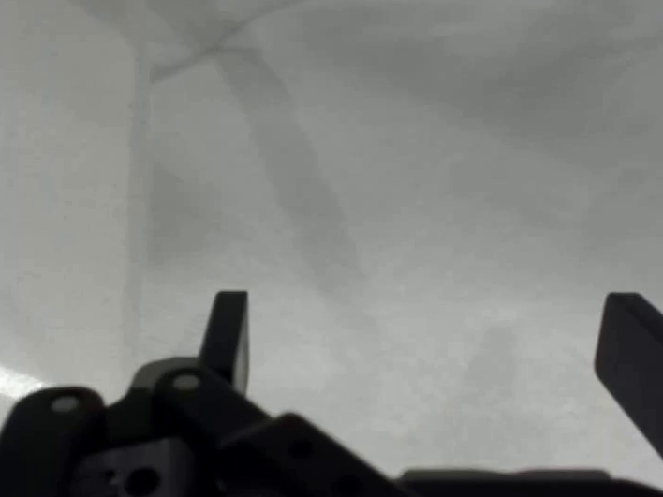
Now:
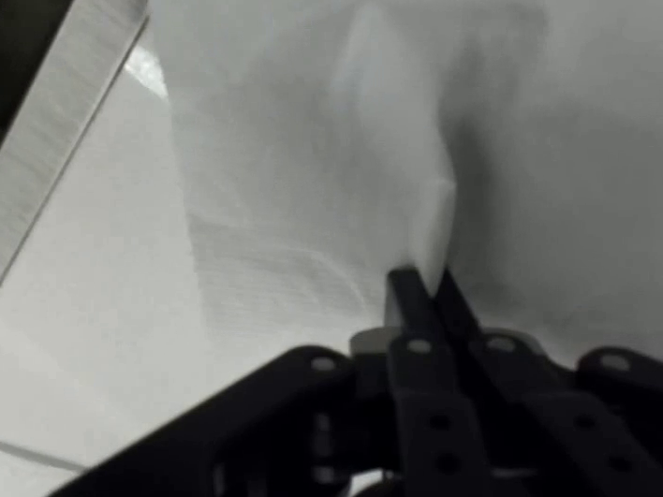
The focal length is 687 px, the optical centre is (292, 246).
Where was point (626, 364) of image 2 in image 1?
on the gripper
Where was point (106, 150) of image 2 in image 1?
out of view
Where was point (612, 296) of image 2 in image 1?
out of view
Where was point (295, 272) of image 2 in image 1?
out of view
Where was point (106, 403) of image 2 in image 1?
out of view
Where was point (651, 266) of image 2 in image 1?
out of view
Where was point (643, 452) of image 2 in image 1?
on the gripper
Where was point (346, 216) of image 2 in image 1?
out of view
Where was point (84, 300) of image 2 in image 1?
out of view
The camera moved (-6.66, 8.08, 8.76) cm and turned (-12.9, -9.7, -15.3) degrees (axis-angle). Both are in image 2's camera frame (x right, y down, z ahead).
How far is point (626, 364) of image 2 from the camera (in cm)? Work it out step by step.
In image 1: it moves with the camera, so can't triangulate
Depth by eye ~ 11.9 cm
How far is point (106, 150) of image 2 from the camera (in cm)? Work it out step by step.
In image 1: out of view, so can't triangulate
Depth by eye ~ 18.0 cm
